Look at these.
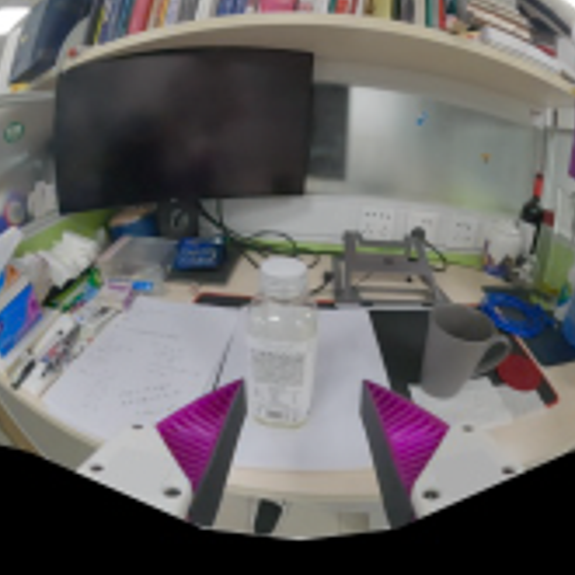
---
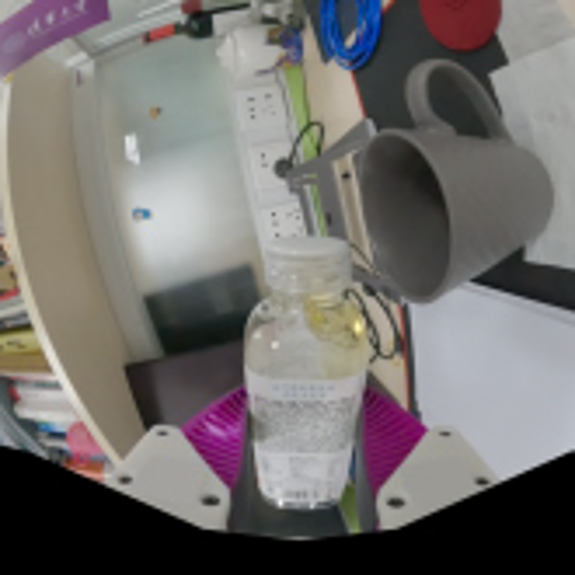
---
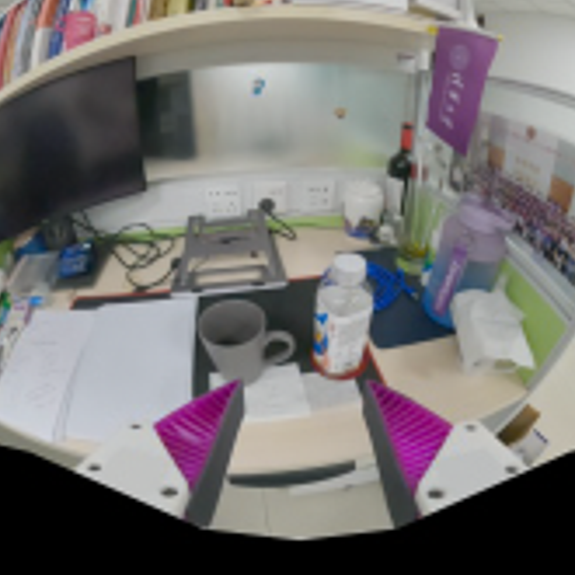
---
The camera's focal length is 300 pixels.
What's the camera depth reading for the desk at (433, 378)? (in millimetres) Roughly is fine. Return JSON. {"result_mm": 401}
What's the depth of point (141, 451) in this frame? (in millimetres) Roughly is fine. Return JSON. {"result_mm": 80}
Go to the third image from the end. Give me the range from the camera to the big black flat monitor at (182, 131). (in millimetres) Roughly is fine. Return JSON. {"result_mm": 510}
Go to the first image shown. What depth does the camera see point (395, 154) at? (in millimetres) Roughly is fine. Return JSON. {"result_mm": 627}
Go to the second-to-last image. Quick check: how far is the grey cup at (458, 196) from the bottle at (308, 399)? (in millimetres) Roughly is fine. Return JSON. {"result_mm": 92}
